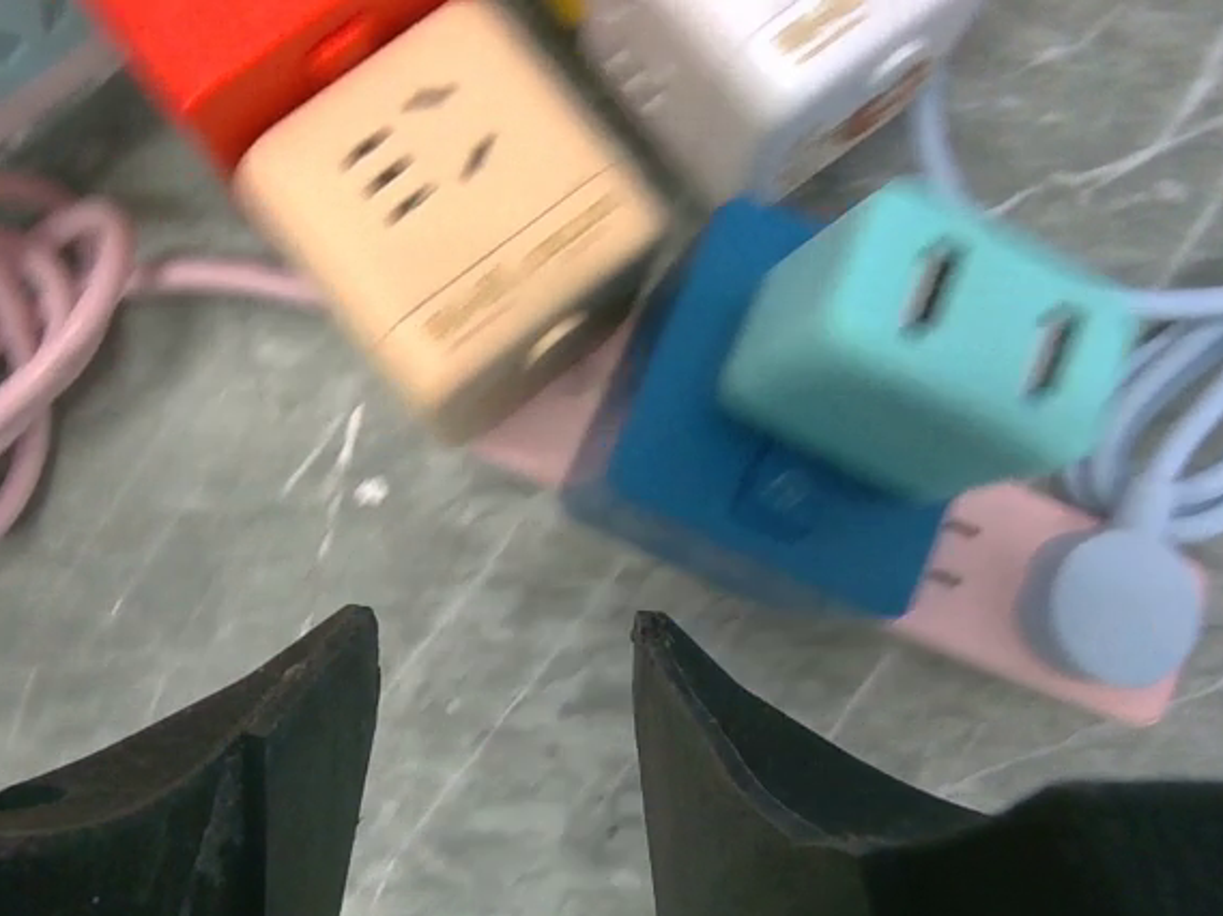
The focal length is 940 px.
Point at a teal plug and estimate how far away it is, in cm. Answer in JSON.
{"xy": [927, 360], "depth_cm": 11.6}
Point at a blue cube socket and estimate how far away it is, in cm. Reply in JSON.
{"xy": [744, 510], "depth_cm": 15.8}
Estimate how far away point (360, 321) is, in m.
0.159
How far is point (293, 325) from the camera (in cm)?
24.3
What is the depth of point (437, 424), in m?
0.180
